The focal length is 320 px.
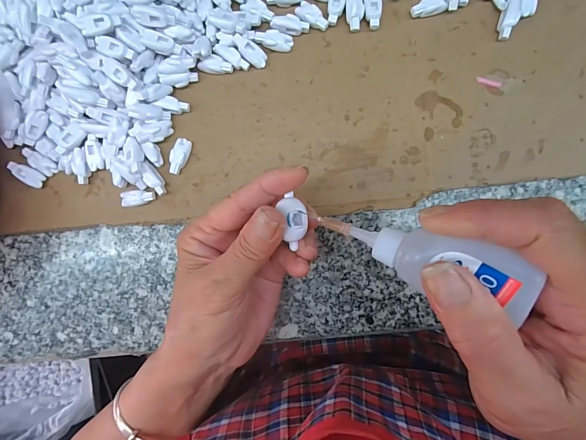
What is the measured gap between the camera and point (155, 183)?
0.820ft

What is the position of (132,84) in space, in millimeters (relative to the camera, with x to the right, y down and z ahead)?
(-117, -99, 233)

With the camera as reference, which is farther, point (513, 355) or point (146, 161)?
point (146, 161)

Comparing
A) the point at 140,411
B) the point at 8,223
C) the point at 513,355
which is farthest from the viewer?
the point at 8,223

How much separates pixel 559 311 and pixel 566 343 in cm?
1.3

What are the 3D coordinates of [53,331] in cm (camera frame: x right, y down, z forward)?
(-19.9, 9.3, 26.6)

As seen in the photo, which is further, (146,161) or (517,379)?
(146,161)

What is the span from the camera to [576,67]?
24.0 cm

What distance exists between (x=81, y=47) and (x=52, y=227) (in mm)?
145

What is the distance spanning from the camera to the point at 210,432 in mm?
189

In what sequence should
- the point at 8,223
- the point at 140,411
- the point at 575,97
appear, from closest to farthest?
1. the point at 140,411
2. the point at 575,97
3. the point at 8,223

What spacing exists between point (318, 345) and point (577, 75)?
0.29 meters

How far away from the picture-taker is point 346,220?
0.25m

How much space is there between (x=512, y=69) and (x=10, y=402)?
4.425 feet

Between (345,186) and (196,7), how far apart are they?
0.594 ft

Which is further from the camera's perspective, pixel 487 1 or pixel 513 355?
pixel 487 1

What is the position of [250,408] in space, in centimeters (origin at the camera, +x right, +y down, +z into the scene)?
(-2.7, 11.8, 20.1)

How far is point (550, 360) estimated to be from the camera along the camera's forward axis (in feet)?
0.40

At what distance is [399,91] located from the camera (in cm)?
24.8

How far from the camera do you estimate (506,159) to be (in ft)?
0.79

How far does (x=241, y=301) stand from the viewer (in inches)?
6.98

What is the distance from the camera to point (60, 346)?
0.27 m

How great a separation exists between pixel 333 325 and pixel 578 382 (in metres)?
0.16
